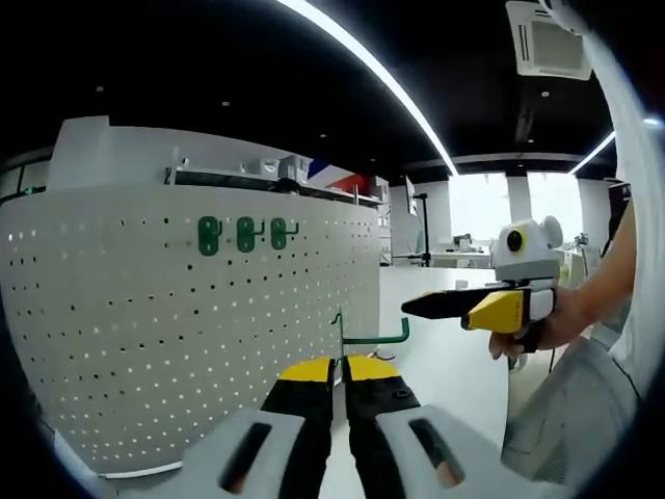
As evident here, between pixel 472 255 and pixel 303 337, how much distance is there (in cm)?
348.6

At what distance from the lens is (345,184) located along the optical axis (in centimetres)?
451.8

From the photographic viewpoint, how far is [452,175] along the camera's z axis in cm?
487.5

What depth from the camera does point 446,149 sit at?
3.445m

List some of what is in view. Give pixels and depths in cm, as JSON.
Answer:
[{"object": "white worktop", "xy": [447, 359], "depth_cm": 45.8}, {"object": "white perforated metal mounting panel", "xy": [156, 333], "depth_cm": 16.6}]

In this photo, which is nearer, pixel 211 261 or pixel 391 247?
pixel 211 261

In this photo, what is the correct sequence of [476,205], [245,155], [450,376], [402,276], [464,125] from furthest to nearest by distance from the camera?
1. [476,205]
2. [464,125]
3. [245,155]
4. [402,276]
5. [450,376]

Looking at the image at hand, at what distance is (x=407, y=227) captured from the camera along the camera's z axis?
5260mm

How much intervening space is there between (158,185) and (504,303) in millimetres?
309

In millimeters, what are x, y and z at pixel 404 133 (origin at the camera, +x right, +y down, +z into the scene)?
(1219, -2119, 3311)

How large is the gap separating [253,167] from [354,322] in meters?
2.770

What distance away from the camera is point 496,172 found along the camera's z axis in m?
4.358

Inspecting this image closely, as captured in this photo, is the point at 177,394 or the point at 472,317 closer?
the point at 472,317

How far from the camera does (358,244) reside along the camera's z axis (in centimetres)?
46.4

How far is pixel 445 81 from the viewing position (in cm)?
189.3

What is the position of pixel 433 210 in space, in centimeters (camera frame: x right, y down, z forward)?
(250.5, -111.6, 512.9)

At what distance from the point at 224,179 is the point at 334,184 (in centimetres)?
250.6

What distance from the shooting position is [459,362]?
0.431m
